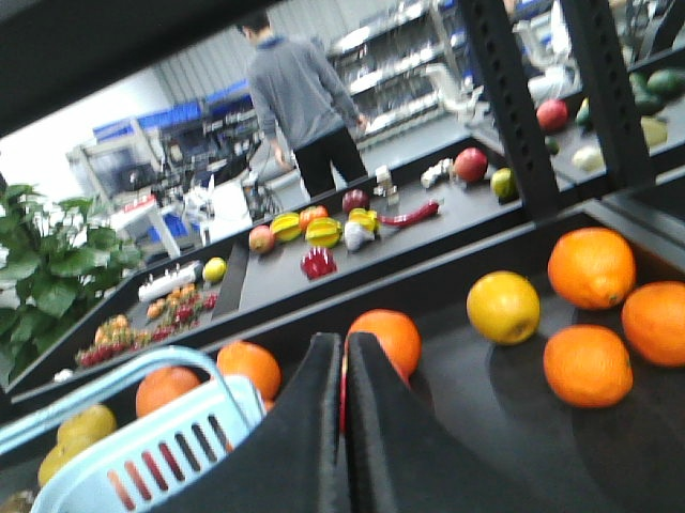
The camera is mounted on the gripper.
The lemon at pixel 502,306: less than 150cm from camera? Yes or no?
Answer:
yes
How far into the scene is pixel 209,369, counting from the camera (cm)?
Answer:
about 38.9cm
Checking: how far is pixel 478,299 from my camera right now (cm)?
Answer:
about 63.0cm
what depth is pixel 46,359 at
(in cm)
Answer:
about 121.5cm
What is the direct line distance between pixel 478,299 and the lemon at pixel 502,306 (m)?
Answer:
about 0.031m
